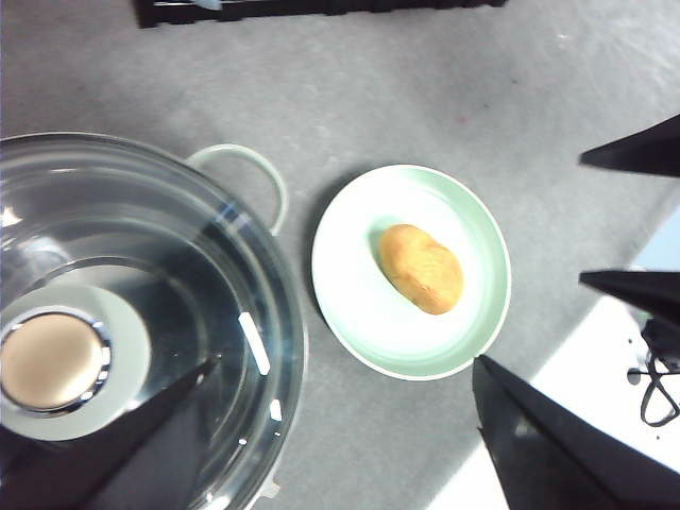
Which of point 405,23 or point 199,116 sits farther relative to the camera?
point 405,23

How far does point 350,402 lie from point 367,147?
9.81 inches

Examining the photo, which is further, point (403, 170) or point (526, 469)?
point (403, 170)

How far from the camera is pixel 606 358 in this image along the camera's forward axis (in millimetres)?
531

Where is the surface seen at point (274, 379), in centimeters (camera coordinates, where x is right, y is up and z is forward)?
(-4.8, -7.7, 29.4)

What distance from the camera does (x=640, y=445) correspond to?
20.56 inches

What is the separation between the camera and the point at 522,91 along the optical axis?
0.566m

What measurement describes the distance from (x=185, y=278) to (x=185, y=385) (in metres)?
0.274

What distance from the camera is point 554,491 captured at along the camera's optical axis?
8.5cm

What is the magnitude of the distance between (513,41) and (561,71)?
0.235 feet

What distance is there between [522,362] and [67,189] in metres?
0.431

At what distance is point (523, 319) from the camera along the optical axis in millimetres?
510

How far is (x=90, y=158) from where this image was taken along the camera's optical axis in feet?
0.897

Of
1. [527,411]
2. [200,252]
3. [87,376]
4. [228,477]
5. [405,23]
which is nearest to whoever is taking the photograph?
[527,411]

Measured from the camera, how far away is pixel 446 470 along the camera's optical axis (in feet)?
1.488

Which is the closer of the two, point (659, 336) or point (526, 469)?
point (526, 469)

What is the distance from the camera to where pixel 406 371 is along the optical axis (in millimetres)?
446

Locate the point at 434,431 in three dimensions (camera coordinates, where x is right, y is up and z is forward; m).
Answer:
(0.076, -0.168, 0.457)

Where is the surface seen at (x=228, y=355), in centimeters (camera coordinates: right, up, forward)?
(-9.5, -7.7, 36.7)

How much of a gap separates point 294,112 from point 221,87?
0.232 feet

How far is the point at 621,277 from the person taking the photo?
199mm

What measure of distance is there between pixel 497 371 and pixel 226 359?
0.288 metres

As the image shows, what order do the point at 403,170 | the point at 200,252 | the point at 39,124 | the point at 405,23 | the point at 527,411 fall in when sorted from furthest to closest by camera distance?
1. the point at 405,23
2. the point at 403,170
3. the point at 39,124
4. the point at 200,252
5. the point at 527,411
